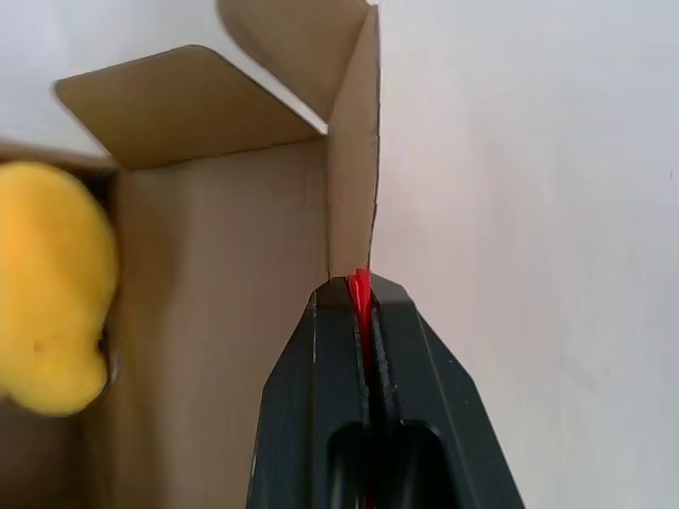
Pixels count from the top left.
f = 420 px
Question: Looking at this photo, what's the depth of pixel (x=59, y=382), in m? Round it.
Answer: Approximately 0.15 meters

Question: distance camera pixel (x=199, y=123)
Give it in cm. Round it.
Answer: Approximately 15 centimeters

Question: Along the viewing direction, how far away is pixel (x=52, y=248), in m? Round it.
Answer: Approximately 0.15 meters

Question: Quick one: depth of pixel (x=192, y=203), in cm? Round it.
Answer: Approximately 17 centimeters

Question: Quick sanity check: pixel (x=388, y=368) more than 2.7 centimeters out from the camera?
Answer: Yes

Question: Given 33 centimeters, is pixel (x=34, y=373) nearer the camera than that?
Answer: Yes

